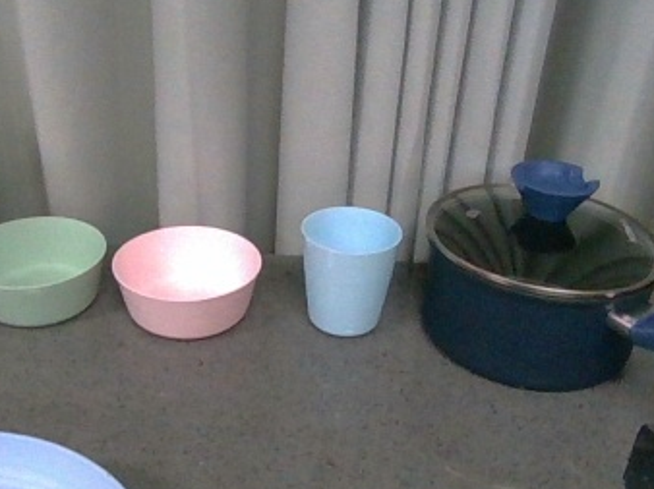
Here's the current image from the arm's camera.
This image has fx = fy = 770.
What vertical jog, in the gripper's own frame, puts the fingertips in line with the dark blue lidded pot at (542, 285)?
down: 187 mm
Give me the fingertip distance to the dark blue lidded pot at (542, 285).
about 443 mm
